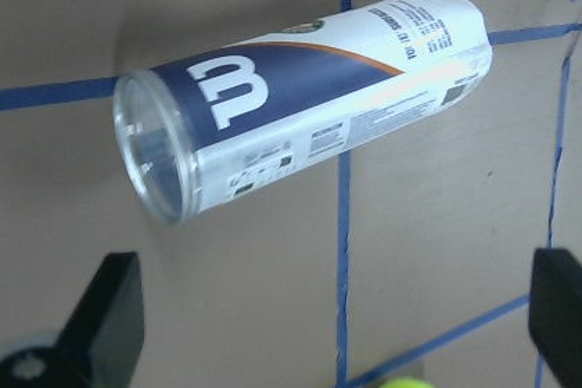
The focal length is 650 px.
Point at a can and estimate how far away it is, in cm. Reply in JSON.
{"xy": [219, 124], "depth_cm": 28.5}
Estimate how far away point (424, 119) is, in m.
0.465
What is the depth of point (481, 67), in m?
0.379
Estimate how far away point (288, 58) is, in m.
0.314
